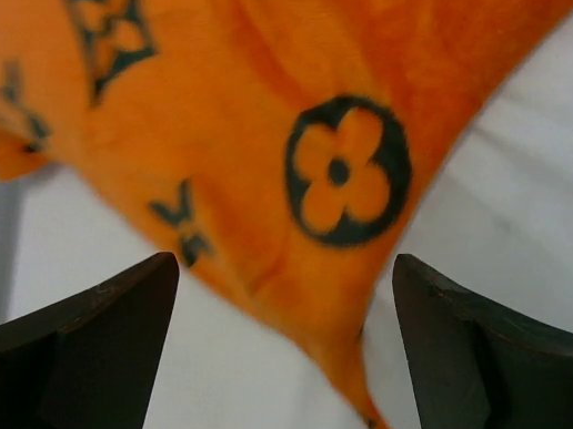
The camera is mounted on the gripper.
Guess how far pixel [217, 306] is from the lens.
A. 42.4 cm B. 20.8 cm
A. 42.4 cm
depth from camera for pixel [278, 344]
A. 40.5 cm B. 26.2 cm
A. 40.5 cm
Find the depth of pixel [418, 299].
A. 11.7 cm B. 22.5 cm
A. 11.7 cm
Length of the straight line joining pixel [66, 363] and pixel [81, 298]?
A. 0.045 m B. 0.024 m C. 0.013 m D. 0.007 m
B. 0.024 m
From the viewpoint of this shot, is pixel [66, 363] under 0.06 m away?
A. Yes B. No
B. No
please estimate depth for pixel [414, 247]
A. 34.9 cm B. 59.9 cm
A. 34.9 cm
